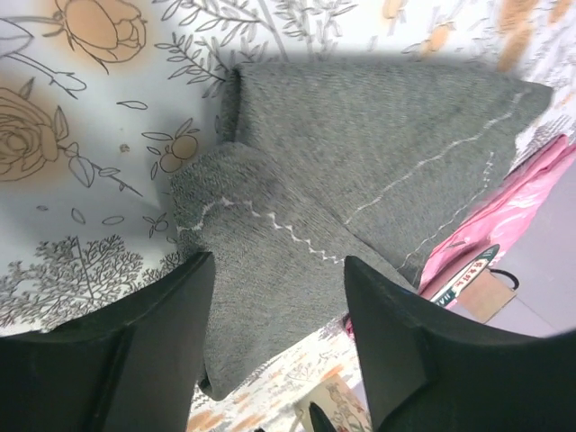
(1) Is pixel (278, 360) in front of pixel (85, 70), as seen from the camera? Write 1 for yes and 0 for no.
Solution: 0
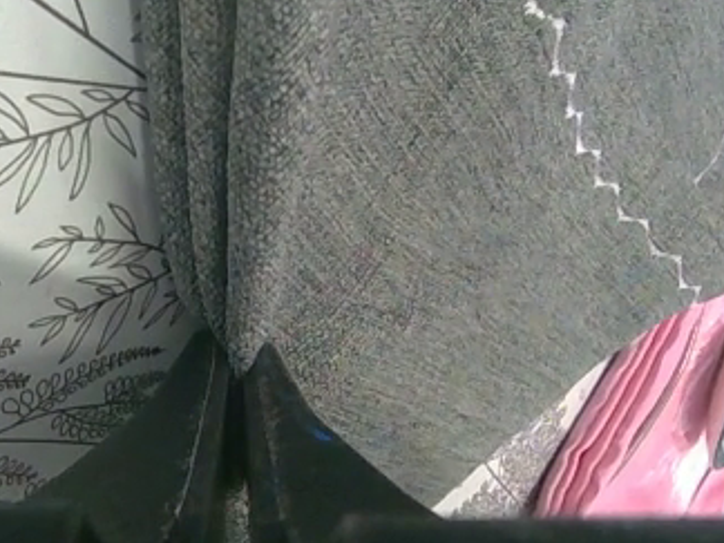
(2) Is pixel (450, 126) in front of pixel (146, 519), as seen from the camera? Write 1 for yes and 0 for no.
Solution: 0
